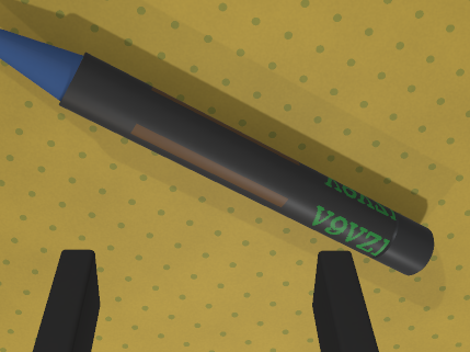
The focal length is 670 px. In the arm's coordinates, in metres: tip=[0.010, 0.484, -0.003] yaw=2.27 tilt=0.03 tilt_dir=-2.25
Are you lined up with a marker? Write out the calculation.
Marker: pixel (209, 147)
Spot straight below the gripper: (208, 125)
Offset right in the picture ≈ 0.000 m
Offset up in the picture ≈ -0.004 m
Picture right, in the arm's axes = (cos(yaw), sin(yaw)) = (cos(2.27), sin(2.27)) = (-0.644, 0.765)
Picture up, in the arm's axes = (-sin(yaw), cos(yaw)) = (-0.765, -0.644)
Move = offset right × picture right + offset up × picture up = 0.000 × (-0.644, 0.765) + (-0.004) × (-0.765, -0.644) = (0.003, 0.003) m
Target = tip + move = (0.010, 0.484) + (0.003, 0.003) = (0.013, 0.487) m
Distance to move = √(0.003² + 0.003²) = 0.004 m
Lined up (within 0.02 m)? 0.004 < 0.02, so yes
